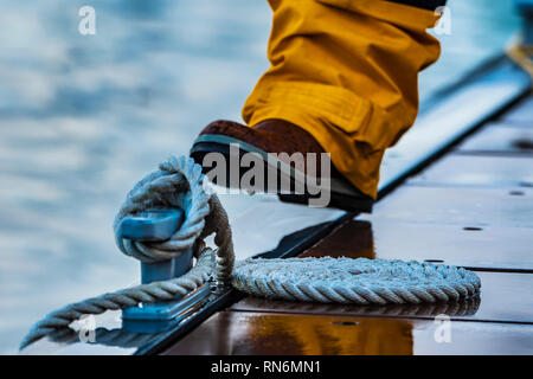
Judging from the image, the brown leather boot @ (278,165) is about 28 centimeters long.
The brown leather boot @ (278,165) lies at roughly 231 centimeters from the camera.
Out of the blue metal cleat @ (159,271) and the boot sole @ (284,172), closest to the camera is the blue metal cleat.
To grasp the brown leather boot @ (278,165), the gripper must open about 11 centimeters.
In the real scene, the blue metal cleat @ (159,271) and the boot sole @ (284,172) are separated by 50 centimeters, point to point.
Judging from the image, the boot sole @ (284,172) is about 30 centimeters long.
